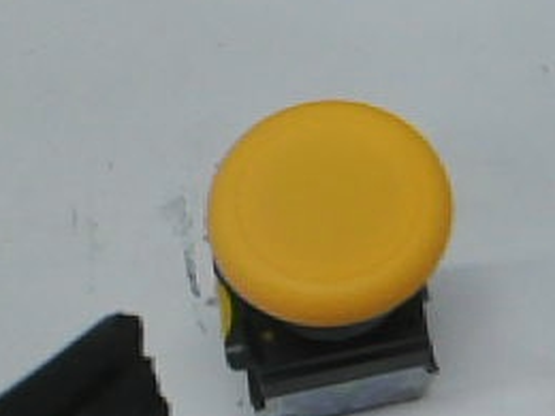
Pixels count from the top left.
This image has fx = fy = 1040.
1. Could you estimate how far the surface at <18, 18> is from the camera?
27.0 cm.
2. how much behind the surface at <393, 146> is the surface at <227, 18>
10.6 cm.
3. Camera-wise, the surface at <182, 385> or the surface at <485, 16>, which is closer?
The surface at <182, 385>.
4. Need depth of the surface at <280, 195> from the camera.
16.0 cm.
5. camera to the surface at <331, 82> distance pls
25.7 cm.
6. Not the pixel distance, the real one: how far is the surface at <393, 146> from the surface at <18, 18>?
14.0 cm.
